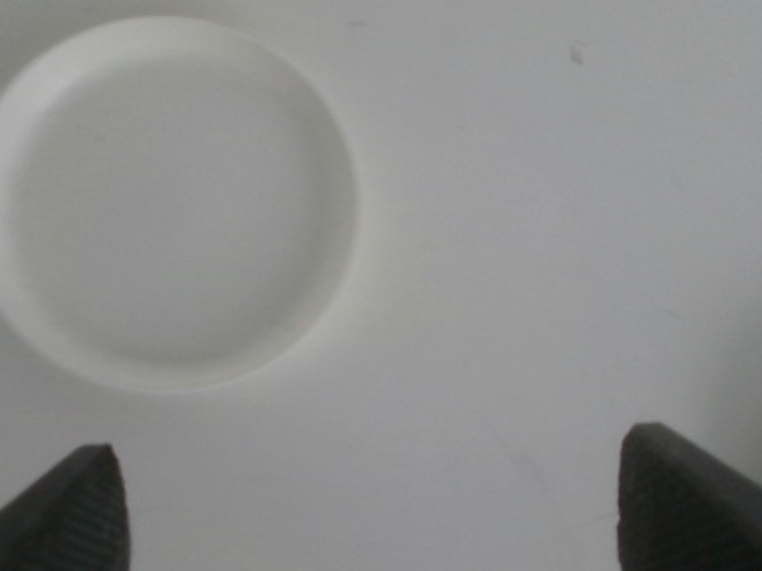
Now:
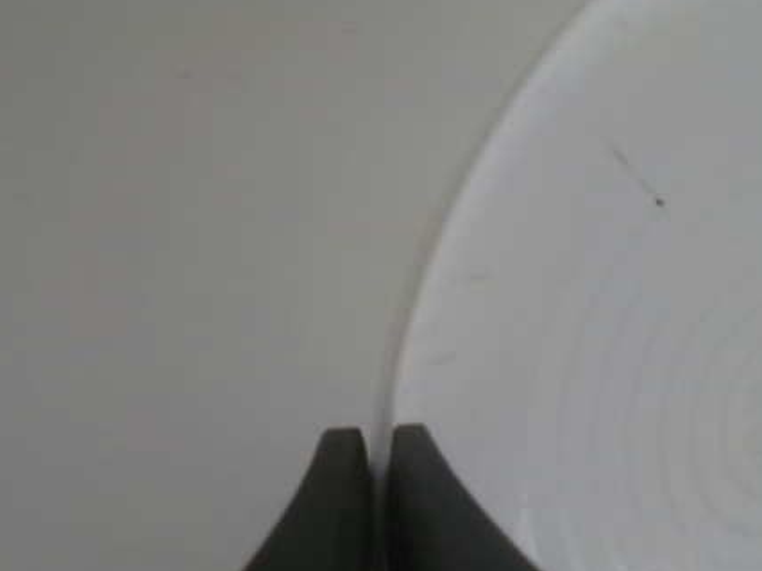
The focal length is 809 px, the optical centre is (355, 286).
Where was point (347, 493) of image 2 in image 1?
on the gripper
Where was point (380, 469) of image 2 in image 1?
on the gripper
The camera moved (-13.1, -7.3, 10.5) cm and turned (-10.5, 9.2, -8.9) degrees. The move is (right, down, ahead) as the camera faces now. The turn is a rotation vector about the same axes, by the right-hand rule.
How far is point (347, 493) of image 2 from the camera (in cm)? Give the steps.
Match in image 1: it moves with the camera, so can't triangulate
Depth by eye: about 9.6 cm
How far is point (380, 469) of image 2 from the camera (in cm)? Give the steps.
Match in image 1: it moves with the camera, so can't triangulate
Depth by eye: about 13.0 cm
